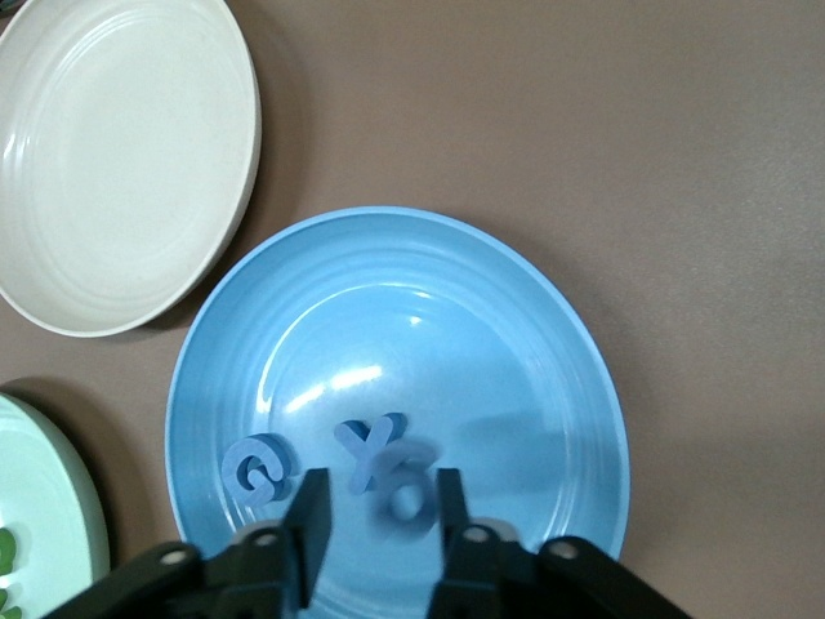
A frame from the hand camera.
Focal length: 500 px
[request] Can you say whether moving the gripper left would take it away from the blue plus near [362, 441]? Write 1 for yes and 0 for no.
[reply] 0
[request] Down or up — which way should the gripper shift in the frame to retreat from the blue plate near [370, 312]?
[reply] Down
[request] Toward the blue plus near [362, 441] in the image: is the blue plate near [370, 312] moved up or down?
[reply] Down
